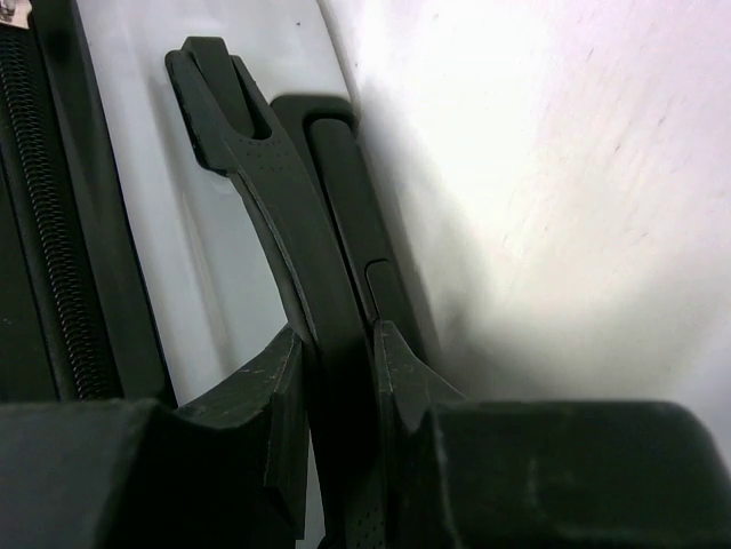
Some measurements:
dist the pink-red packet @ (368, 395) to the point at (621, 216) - Not visible.
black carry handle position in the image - (287, 219)
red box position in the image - Red box not visible.
